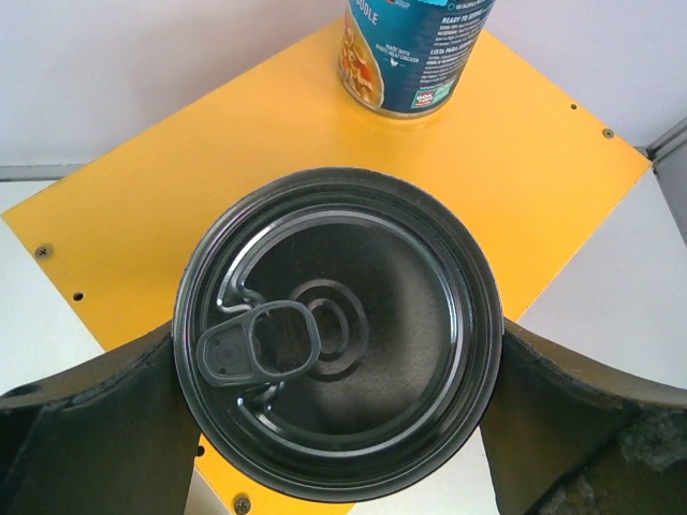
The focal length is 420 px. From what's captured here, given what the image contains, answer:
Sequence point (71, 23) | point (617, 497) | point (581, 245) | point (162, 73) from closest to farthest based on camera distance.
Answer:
point (617, 497)
point (581, 245)
point (71, 23)
point (162, 73)

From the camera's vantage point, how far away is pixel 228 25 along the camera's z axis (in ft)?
1.465

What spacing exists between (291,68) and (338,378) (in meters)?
0.247

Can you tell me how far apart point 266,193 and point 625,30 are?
62.0 centimetres

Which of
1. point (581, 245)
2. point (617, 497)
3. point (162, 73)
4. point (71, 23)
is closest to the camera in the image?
point (617, 497)

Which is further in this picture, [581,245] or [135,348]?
[581,245]

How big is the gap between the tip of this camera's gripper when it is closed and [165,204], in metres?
0.147

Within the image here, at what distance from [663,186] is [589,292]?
0.303 metres

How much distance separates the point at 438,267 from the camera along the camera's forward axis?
0.359 feet

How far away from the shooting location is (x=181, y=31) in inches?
17.59

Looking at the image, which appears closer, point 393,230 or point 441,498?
point 393,230

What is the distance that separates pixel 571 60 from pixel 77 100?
64.7cm

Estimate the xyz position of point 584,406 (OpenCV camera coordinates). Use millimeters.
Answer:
(40, 25, 70)

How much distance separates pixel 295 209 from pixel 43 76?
541mm

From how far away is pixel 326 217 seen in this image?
10.9 cm

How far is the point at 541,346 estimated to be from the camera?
0.099 meters

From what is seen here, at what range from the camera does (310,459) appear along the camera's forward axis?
107 mm

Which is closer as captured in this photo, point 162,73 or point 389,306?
point 389,306

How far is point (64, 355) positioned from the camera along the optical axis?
52.7 centimetres

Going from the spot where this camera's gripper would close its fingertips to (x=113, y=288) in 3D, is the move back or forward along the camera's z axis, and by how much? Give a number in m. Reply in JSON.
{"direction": "forward", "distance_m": 0.071}

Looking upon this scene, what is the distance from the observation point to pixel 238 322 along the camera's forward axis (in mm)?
104

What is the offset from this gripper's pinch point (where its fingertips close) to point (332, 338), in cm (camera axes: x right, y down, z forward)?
(-0.2, 0.3, -3.8)

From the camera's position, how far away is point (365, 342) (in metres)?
0.111

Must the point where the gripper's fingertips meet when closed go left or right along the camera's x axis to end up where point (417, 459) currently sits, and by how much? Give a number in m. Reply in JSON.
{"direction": "right", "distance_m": 0.020}

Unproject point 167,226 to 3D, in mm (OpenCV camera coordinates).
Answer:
(-102, -18, 237)

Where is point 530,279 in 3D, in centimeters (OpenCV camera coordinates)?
(11.2, 1.3, 25.4)

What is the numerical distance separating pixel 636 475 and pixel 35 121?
693 mm
